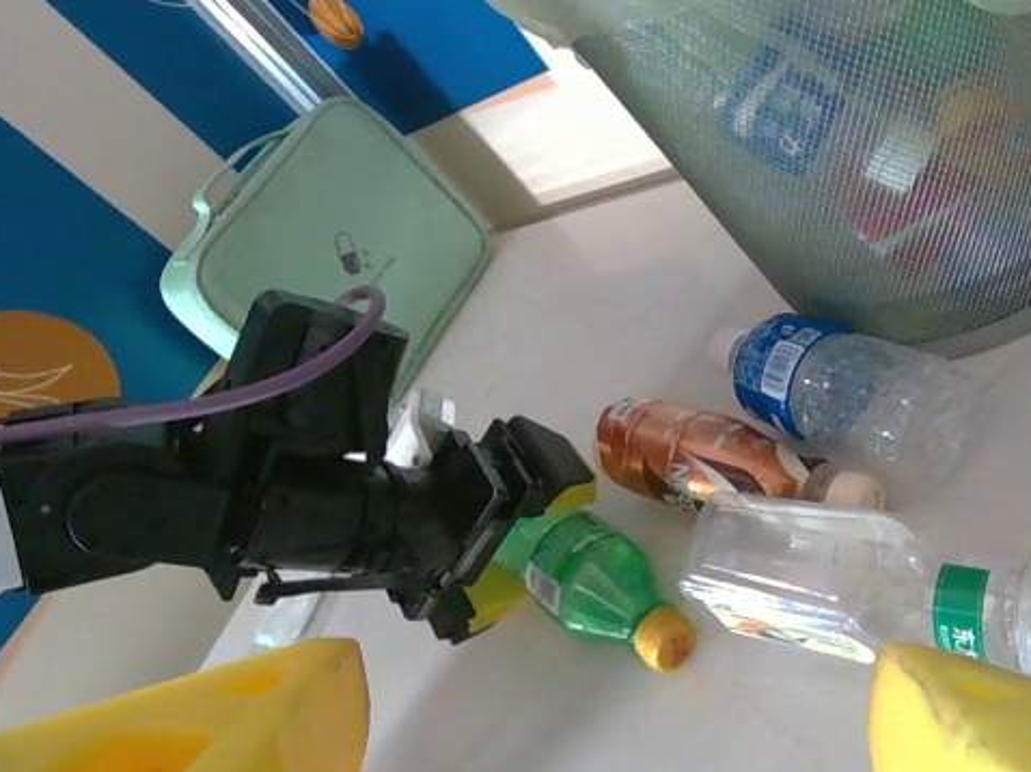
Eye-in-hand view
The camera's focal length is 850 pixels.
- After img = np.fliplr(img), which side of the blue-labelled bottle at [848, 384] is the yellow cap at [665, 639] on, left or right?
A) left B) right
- B) right
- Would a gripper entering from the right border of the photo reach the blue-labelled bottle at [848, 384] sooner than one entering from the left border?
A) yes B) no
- A) yes
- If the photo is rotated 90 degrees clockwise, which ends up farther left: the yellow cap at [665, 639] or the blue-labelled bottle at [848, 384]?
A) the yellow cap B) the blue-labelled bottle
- A) the yellow cap
